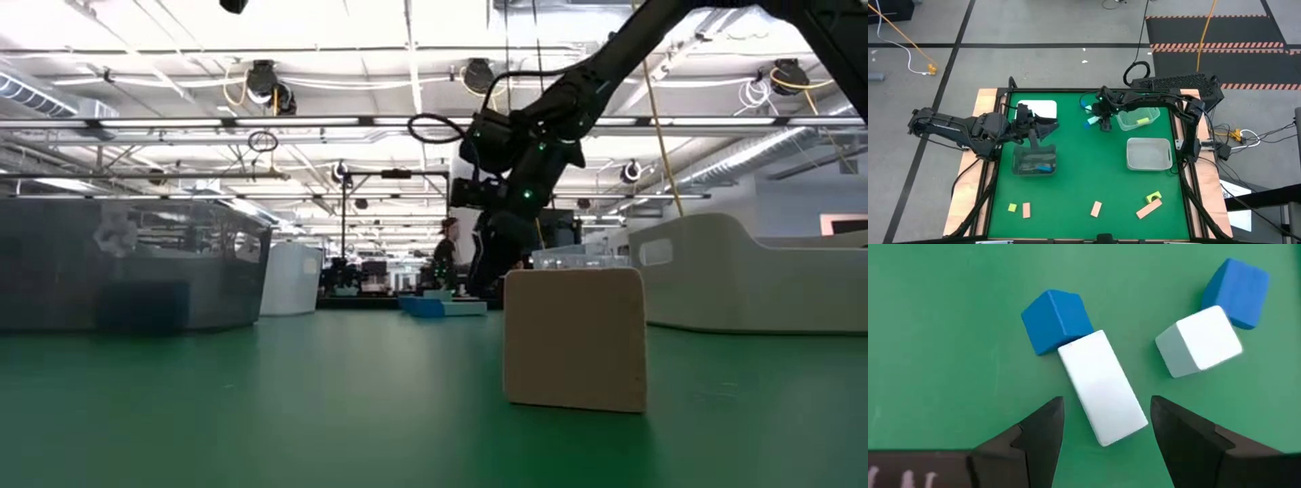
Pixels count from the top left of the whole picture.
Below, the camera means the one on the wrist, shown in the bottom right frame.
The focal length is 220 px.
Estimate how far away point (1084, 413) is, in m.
0.131
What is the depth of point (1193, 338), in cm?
11.4
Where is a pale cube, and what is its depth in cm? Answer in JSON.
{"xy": [1200, 340], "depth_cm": 11.2}
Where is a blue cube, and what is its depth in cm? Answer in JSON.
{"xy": [1056, 320], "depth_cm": 11.9}
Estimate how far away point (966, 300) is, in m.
0.135
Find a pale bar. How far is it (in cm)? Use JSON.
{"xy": [1103, 394], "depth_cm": 11.8}
